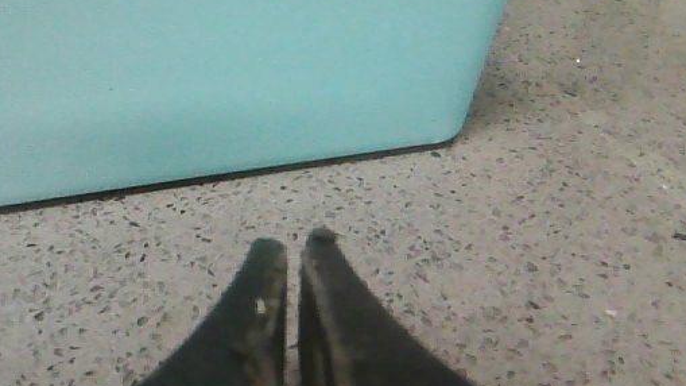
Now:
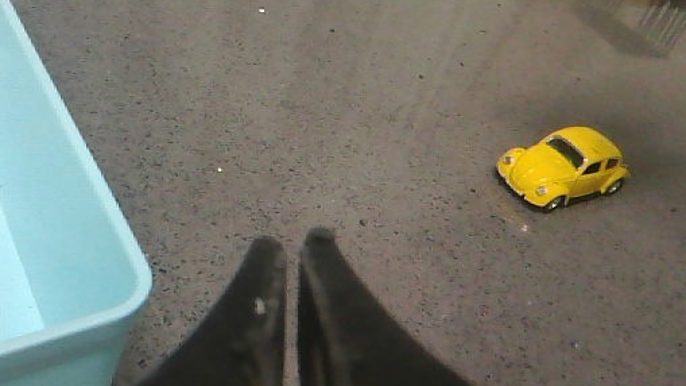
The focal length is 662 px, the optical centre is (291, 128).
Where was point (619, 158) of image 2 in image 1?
out of view
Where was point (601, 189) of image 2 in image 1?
out of view
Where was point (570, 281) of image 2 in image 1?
out of view
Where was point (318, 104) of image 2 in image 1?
out of view
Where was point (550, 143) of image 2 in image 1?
out of view
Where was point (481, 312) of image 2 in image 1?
out of view
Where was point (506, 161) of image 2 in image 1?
out of view
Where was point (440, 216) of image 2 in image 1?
out of view
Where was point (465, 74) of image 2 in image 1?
out of view
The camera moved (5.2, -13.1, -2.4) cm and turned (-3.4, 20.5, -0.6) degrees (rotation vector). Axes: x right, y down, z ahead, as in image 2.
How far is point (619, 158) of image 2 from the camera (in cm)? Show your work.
In image 1: out of view, so can't triangulate
Depth ≈ 46.9 cm
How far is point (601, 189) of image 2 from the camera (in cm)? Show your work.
In image 1: out of view, so can't triangulate
Depth ≈ 47.3 cm
